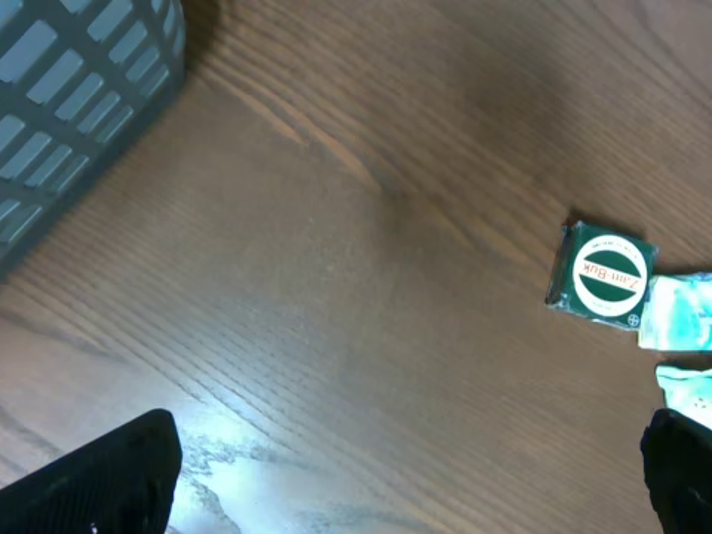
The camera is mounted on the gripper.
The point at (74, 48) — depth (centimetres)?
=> From where the picture was taken, the point at (74, 48) is about 21.2 centimetres away.
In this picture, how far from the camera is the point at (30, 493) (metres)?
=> From where the picture was taken, the point at (30, 493) is about 0.067 metres away.
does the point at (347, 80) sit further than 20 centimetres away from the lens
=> Yes
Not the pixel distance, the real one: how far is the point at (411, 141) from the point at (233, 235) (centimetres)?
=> The point at (411, 141) and the point at (233, 235) are 13.9 centimetres apart.
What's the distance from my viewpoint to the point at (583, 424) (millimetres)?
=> Along the camera's viewing axis, the point at (583, 424) is 330 millimetres out.
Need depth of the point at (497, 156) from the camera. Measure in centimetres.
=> The camera sees the point at (497, 156) at a depth of 34.4 centimetres.
